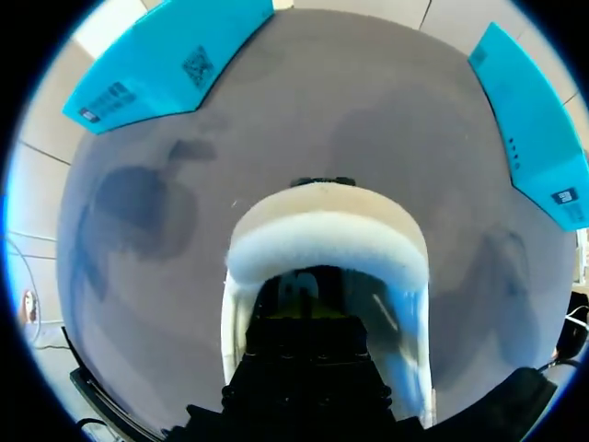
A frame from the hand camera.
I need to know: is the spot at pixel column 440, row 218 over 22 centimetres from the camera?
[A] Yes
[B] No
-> [B] No
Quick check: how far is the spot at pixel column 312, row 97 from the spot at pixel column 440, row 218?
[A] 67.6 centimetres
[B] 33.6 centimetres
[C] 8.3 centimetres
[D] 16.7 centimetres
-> [D] 16.7 centimetres
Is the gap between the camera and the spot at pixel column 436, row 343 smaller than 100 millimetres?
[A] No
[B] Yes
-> [A] No
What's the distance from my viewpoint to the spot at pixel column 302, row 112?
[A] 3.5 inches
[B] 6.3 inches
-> [B] 6.3 inches
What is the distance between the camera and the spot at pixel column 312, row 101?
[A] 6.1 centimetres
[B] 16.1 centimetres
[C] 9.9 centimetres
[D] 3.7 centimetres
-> [B] 16.1 centimetres
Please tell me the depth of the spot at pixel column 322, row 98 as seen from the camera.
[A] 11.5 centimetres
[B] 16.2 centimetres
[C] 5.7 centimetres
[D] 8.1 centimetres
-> [B] 16.2 centimetres
